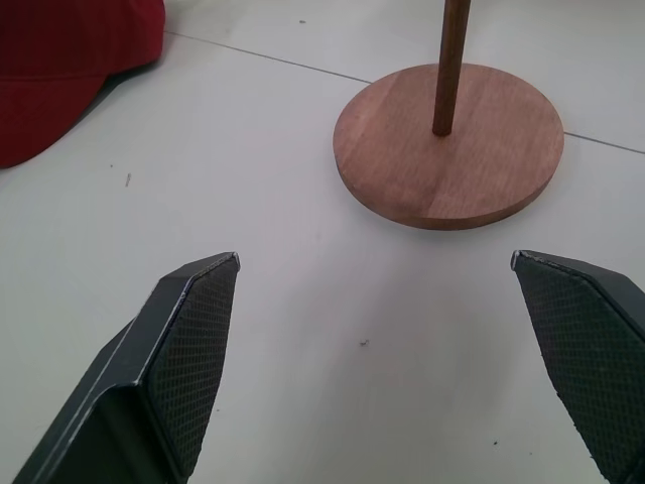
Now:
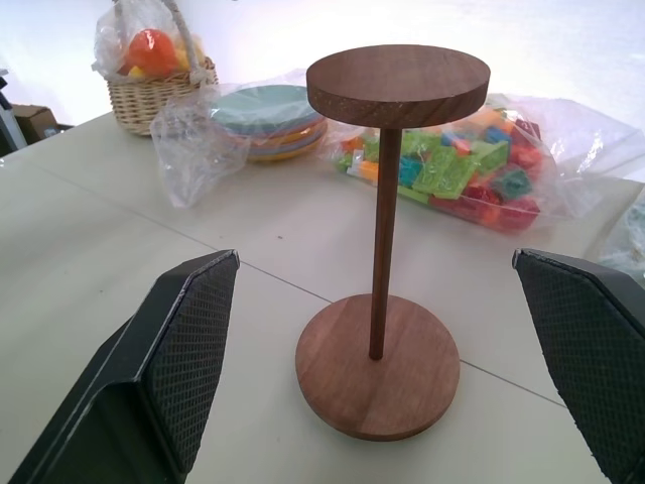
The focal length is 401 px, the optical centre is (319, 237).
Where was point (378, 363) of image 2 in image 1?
[446, 140]
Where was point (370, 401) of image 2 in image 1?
[438, 182]
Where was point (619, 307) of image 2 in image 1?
on the gripper
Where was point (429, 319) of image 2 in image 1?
[515, 84]
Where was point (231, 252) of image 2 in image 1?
on the gripper
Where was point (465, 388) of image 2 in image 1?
[568, 164]
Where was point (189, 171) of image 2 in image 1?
out of view
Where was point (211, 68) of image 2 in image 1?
out of view
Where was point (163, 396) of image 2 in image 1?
on the gripper
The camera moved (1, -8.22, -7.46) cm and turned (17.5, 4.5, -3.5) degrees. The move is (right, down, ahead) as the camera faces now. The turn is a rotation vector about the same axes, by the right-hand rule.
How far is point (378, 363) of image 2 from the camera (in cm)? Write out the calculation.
Same point in image 1: (446, 140)
Lens distortion: small
Corrected for the turn = (446, 140) rotated by (-17.5, -4.5, 3.5) degrees = (411, 272)
Disparity in y = 272 - 363 = -91 px
Pixels from centre = 272 - 237 = 35 px
Depth = (focal length * move down - pixels from centre * move ahead) / disparity = (401 * (-8.22) - 35 * (-7.46)) / (-91) = (-3296.22 - (-261.1)) / (-91) = -3035.12 / (-91) = 33.4 cm
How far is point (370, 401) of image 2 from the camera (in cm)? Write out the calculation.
Same point in image 1: (438, 182)
Lens distortion: small
Corrected for the turn = (438, 182) rotated by (-17.5, -4.5, 3.5) degrees = (404, 312)
Disparity in y = 312 - 401 = -89 px
Pixels from centre = 312 - 237 = 75 px
Depth = (focal length * move down - pixels from centre * move ahead) / disparity = (401 * (-8.22) - 75 * (-7.46)) / (-89) = (-3296.22 - (-559.5)) / (-89) = -2736.72 / (-89) = 30.7 cm
